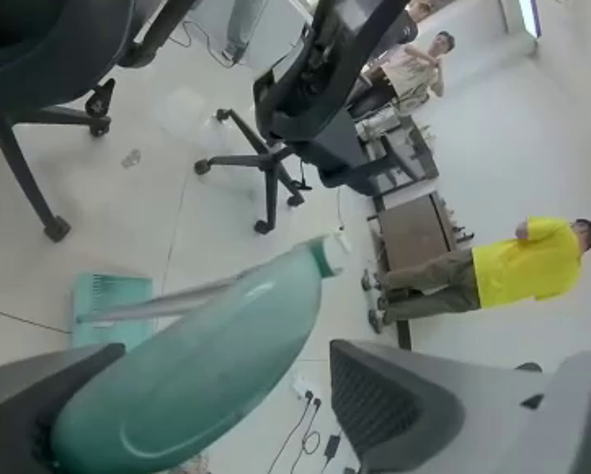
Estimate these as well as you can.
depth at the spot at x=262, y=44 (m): 2.27
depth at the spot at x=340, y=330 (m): 2.31
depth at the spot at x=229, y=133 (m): 1.79
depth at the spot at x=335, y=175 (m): 1.29
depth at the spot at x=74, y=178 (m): 0.81
